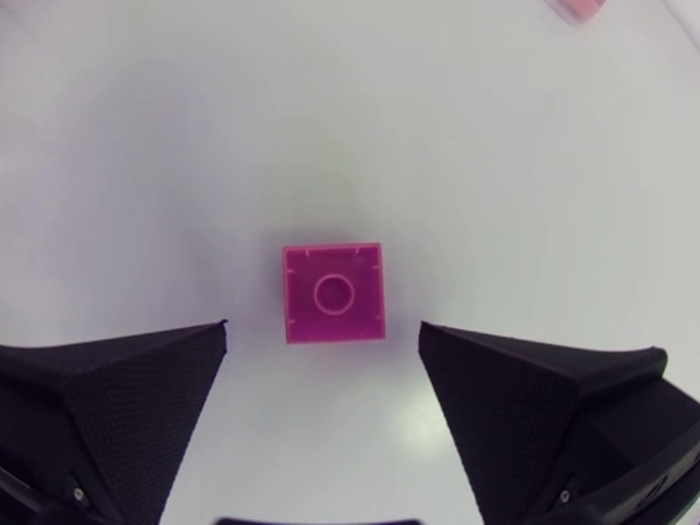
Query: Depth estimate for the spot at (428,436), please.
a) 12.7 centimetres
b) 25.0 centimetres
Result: a)
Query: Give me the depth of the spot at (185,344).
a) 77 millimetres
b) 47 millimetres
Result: a)
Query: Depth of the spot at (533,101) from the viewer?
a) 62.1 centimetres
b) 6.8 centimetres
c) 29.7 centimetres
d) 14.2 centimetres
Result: d)
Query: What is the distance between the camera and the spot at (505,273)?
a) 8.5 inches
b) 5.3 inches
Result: b)
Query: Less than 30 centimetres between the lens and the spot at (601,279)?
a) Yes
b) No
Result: a)
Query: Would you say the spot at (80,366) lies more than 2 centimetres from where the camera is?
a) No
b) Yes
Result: b)
